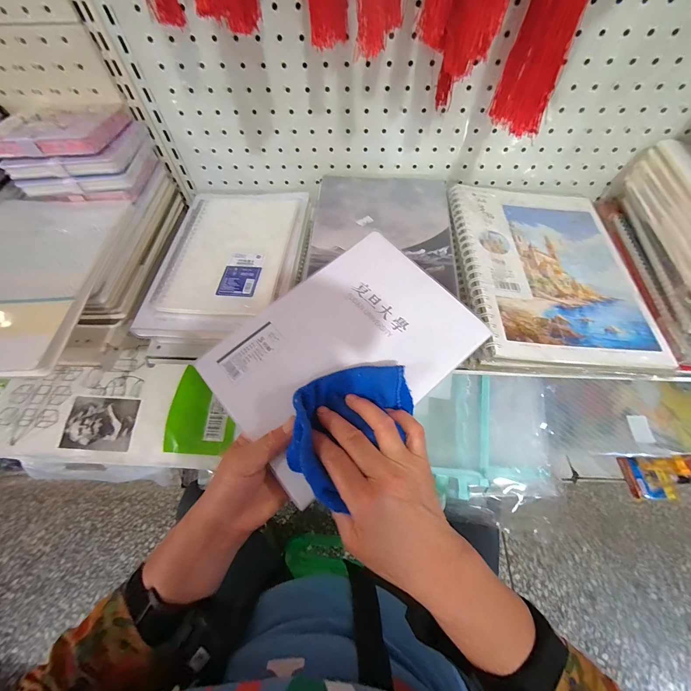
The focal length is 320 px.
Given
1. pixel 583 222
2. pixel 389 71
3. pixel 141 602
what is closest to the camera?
pixel 141 602

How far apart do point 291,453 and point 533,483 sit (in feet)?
1.424

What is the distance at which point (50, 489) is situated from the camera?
1.021 m

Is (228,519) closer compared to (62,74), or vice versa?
(228,519)

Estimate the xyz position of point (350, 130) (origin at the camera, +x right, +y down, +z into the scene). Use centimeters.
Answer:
(0.6, -29.6, 43.9)

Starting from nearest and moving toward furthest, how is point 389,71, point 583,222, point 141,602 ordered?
point 141,602
point 389,71
point 583,222

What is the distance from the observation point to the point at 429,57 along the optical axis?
367mm

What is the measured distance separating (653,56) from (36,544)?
1.675 metres

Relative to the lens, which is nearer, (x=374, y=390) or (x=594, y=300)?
(x=374, y=390)

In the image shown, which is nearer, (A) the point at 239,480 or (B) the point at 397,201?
(A) the point at 239,480

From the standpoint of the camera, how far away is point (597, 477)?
2.778ft

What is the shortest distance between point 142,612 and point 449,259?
464 millimetres

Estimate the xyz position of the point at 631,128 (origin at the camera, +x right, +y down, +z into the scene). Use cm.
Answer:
(37.7, -28.6, 42.0)

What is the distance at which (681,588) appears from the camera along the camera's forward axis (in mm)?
861

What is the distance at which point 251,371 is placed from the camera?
0.320 metres

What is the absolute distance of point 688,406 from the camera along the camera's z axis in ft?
1.906

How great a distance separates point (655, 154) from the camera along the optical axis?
42.1 centimetres

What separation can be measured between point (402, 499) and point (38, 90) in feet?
2.110

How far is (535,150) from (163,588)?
675mm

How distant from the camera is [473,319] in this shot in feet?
1.100

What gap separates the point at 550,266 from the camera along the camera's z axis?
0.407m

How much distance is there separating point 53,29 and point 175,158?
161 millimetres

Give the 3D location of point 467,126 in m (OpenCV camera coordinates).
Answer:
(0.164, -0.294, 0.426)
